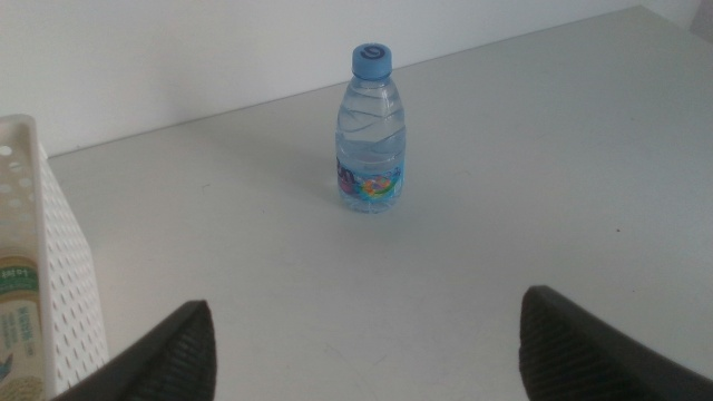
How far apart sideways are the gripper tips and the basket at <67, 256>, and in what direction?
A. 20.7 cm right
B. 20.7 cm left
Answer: B. 20.7 cm left
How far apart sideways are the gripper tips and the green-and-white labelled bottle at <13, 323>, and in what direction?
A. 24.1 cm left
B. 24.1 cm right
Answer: A. 24.1 cm left
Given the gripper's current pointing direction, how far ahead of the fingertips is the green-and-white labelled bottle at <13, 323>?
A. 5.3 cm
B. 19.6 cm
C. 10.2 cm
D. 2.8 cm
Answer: B. 19.6 cm
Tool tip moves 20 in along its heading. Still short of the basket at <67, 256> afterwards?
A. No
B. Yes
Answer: A. No
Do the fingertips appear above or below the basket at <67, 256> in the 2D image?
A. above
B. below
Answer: B. below
